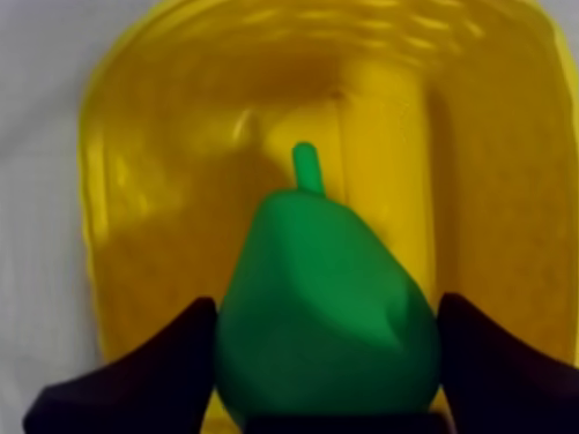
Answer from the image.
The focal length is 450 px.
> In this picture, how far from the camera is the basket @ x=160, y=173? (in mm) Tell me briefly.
Measured from the camera, the basket @ x=160, y=173 is 216 mm away.
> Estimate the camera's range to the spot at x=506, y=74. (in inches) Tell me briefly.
The depth of the spot at x=506, y=74 is 6.3 in.
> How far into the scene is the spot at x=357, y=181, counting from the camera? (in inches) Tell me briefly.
The spot at x=357, y=181 lies at roughly 10.0 in from the camera.
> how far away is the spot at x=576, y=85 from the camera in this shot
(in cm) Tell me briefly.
The distance from the camera to the spot at x=576, y=85 is 12.8 cm.
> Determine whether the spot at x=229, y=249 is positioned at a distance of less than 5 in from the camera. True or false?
false
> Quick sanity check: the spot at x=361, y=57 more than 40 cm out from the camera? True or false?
false
